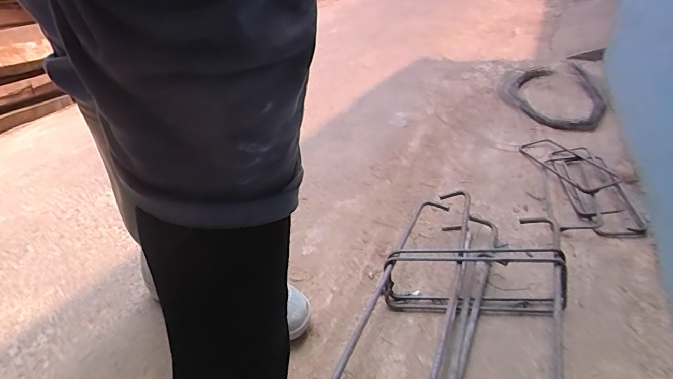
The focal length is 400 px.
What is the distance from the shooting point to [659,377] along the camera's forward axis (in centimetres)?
44.8

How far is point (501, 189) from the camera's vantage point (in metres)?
0.77

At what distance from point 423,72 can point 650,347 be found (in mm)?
1087

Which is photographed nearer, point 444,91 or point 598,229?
point 598,229

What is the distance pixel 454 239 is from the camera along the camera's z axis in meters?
0.67

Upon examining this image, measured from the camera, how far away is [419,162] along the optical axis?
2.938 feet

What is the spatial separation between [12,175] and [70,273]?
18.00 inches

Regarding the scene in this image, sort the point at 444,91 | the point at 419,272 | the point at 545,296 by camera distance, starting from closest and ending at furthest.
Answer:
the point at 545,296, the point at 419,272, the point at 444,91

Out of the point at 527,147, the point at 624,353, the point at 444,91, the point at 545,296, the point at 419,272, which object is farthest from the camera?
the point at 444,91

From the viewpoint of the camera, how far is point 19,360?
0.51 m

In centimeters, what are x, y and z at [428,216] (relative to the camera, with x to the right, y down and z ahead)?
(16.9, 5.0, 74.2)

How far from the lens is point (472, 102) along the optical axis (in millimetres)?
1154

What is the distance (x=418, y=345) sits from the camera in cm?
51.5

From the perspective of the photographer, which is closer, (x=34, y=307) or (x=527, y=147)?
(x=34, y=307)

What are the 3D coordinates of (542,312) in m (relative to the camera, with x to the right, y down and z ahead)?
(0.269, 0.160, 0.525)

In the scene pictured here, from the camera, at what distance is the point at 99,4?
0.15m

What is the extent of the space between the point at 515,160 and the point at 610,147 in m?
0.19

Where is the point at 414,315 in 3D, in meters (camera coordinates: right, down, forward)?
(0.107, 0.173, 0.554)

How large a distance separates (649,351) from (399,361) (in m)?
0.29

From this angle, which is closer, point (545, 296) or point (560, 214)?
point (545, 296)

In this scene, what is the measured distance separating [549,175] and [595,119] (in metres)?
0.24

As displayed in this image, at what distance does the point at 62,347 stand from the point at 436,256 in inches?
20.22

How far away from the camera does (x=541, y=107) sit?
1069mm
